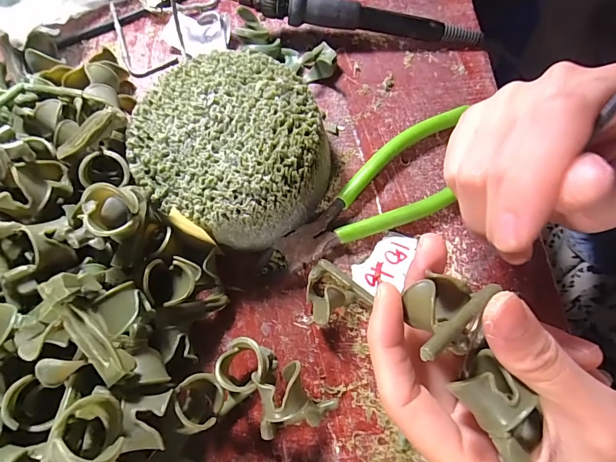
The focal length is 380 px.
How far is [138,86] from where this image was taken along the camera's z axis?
256 millimetres

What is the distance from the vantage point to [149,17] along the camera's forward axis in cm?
27.3

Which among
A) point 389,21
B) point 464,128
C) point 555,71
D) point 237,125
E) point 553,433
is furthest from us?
point 389,21

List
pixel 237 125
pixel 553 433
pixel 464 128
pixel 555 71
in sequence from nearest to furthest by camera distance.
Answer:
pixel 553 433, pixel 555 71, pixel 464 128, pixel 237 125

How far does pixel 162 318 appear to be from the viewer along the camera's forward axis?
18.5 centimetres

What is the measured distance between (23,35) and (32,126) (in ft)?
0.24

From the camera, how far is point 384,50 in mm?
261

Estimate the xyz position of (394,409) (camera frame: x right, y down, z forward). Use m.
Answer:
(0.031, 0.063, 0.134)

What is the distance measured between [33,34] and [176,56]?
87mm

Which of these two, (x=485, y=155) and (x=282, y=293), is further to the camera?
(x=282, y=293)

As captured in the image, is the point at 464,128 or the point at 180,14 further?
the point at 180,14

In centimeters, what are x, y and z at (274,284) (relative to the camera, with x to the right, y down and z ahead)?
(-1.9, 3.0, 21.2)

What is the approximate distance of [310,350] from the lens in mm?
201

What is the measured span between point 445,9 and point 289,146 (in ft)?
0.58

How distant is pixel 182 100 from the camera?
198 mm

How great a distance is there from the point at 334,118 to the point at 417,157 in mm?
58

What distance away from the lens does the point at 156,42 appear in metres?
0.27

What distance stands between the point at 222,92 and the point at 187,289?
10.3 centimetres

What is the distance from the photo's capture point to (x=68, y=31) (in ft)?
0.89

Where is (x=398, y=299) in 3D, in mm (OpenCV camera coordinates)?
(33, 25, 139)

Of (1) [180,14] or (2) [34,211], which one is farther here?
(1) [180,14]

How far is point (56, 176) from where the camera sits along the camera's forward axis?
200mm

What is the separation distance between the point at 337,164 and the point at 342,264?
0.208 ft
